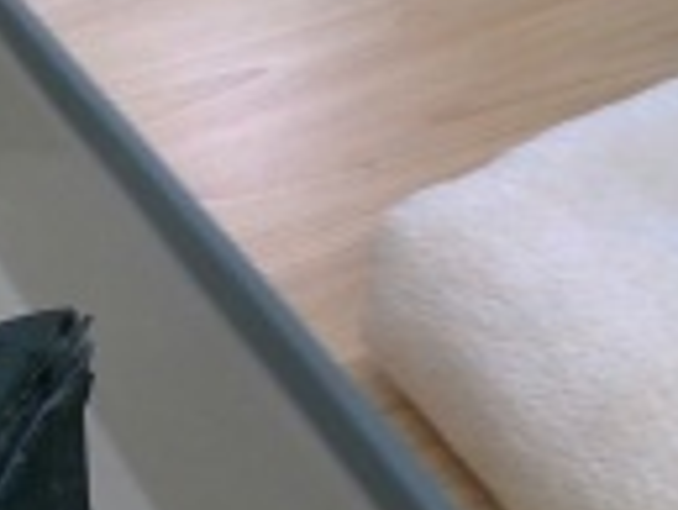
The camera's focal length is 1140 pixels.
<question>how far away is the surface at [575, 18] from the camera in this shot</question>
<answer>45.7 centimeters from the camera.</answer>
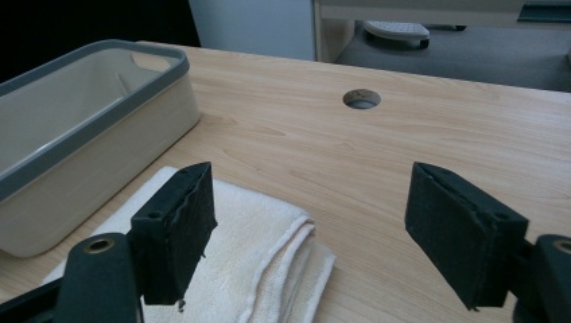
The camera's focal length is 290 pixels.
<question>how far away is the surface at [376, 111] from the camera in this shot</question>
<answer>36.4 centimeters from the camera.</answer>
